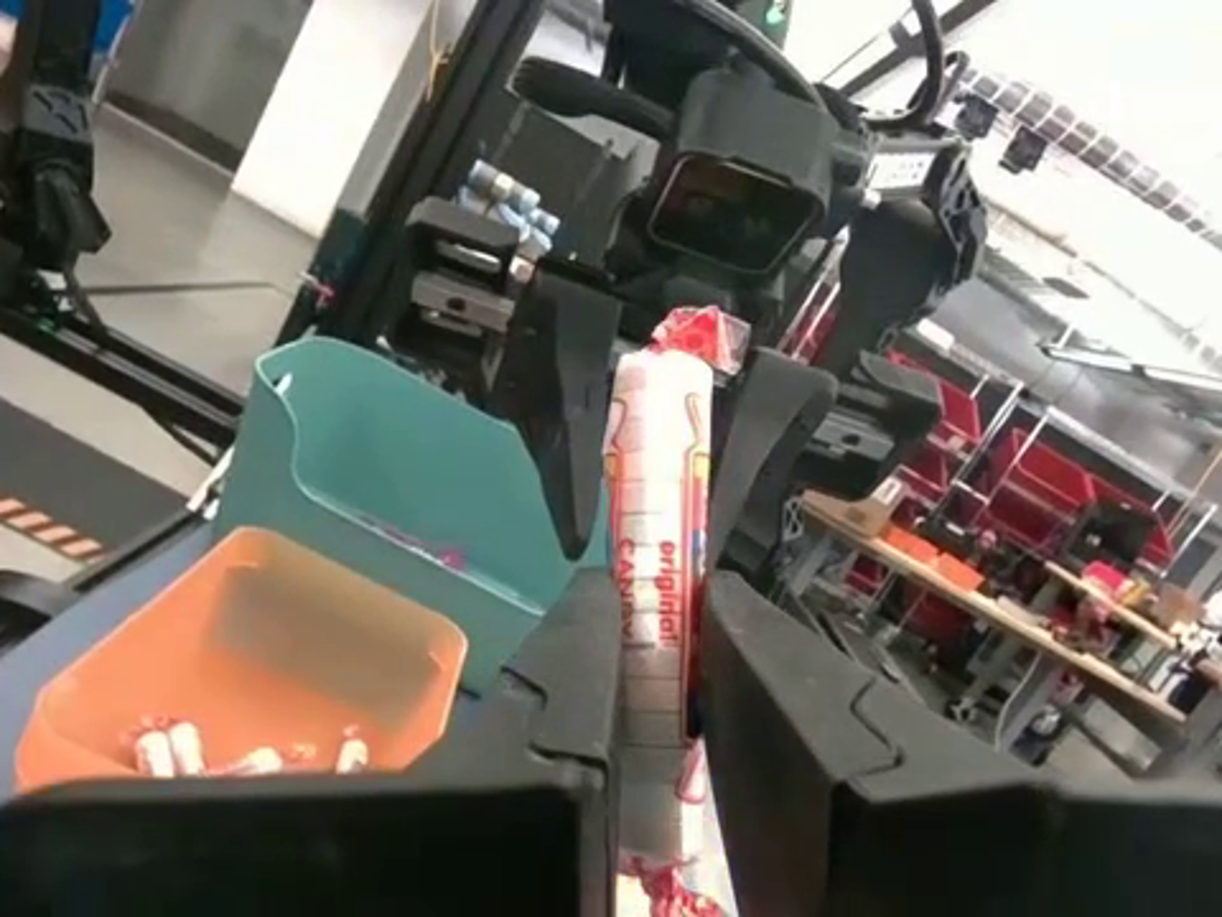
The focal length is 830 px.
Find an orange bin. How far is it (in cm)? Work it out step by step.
Pixel: (278, 650)
Endpoints: (230, 536), (243, 755)
Span in pixels = sqrt((243 - 230)^2 + (755 - 536)^2) = 219 px
Actual span: about 9.9 cm
Depth = focal length * actual span / span in pixels = 830 * 9.9 / 219 = 37.5 cm
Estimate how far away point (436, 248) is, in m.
0.257
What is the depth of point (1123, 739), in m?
3.513
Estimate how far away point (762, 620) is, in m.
0.090
